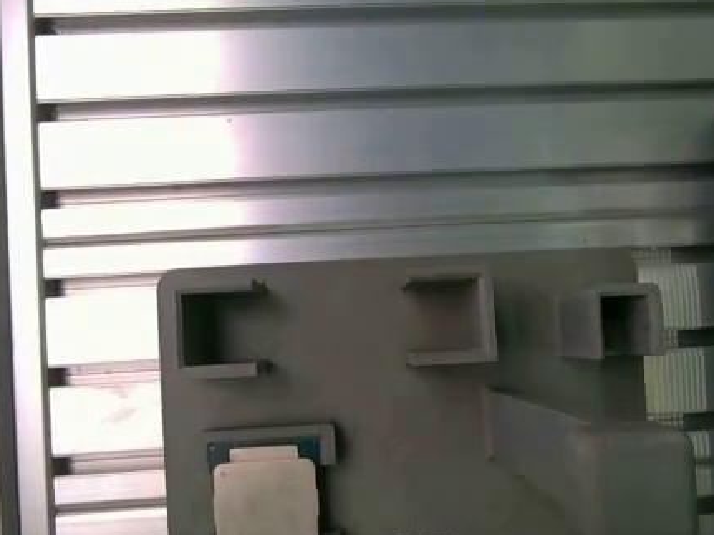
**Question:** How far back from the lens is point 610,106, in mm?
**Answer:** Looks like 313mm.

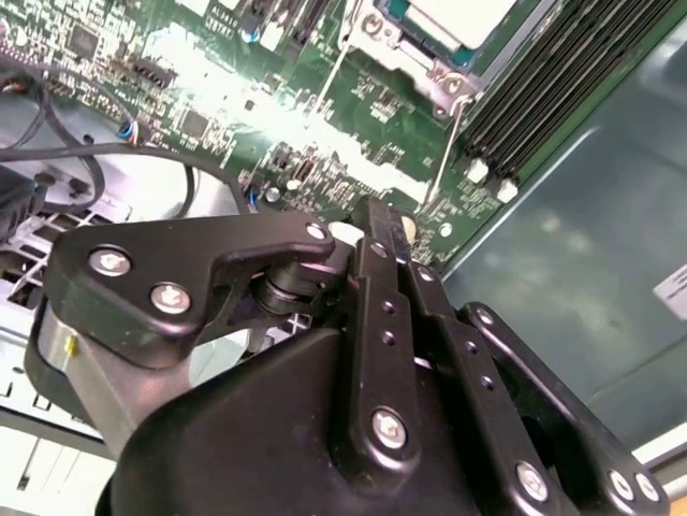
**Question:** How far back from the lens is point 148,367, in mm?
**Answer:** Looks like 71mm.

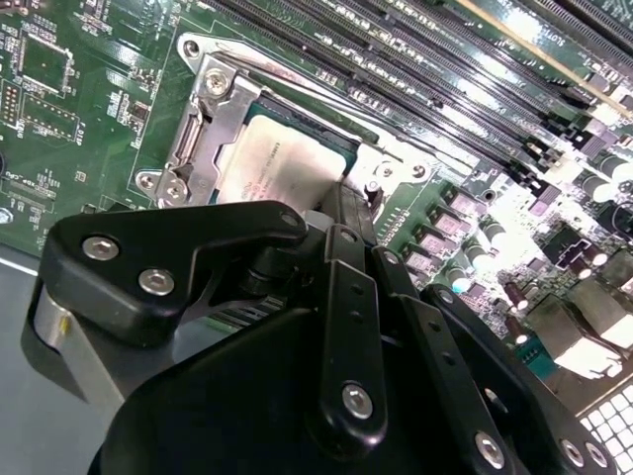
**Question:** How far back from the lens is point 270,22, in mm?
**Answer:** Looks like 128mm.

